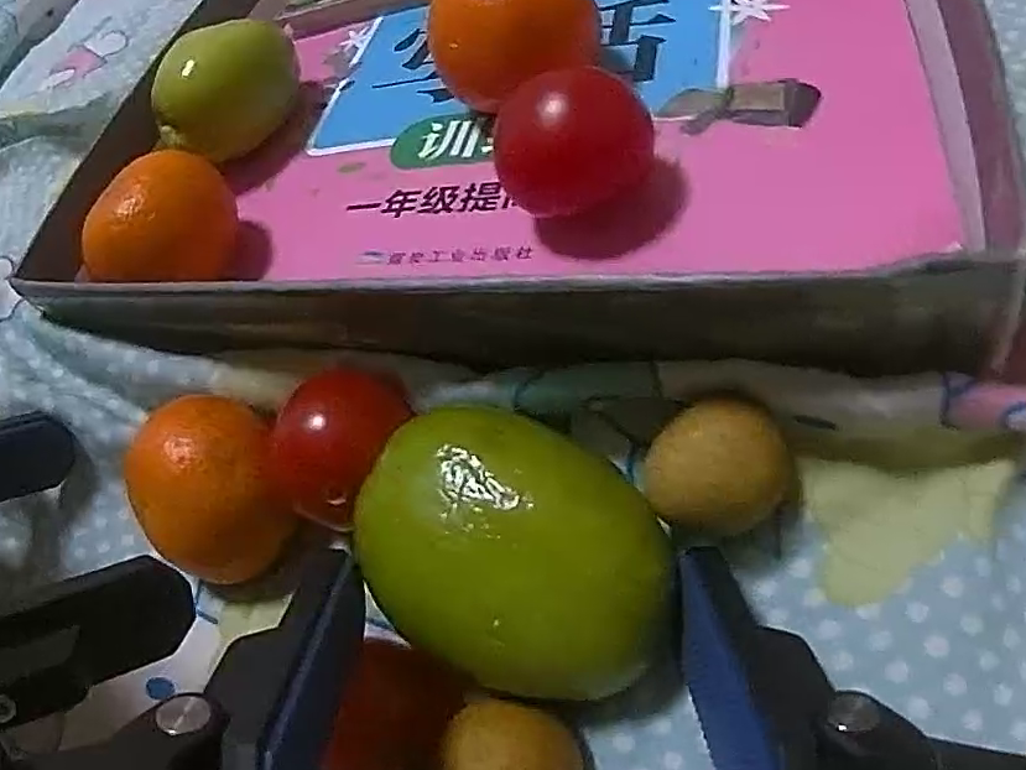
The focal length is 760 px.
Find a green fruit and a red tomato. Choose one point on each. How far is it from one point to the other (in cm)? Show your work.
Green fruit: at (513, 556), depth: about 10.3 cm
Red tomato: at (574, 131), depth: about 13.2 cm
Offset across the image: about 7.0 cm
Depth offset = 13.2 - 10.3 = 2.9 cm
Straight-line distance = sqrt(offset across the image^2 + depth offset^2) = sqrt(7.0^2 + 2.9^2) = 7.6 cm
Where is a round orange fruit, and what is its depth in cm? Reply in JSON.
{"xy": [513, 15], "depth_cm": 15.3}
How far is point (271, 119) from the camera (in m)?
0.199
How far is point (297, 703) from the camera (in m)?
0.082
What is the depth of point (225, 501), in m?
0.131
